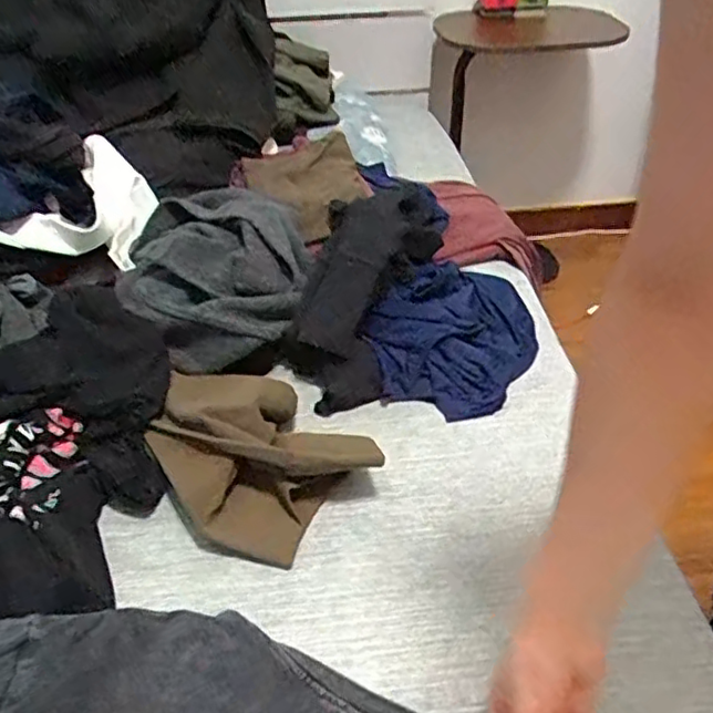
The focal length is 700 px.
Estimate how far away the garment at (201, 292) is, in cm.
86.7
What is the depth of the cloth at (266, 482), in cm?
71.5
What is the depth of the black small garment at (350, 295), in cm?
88.7
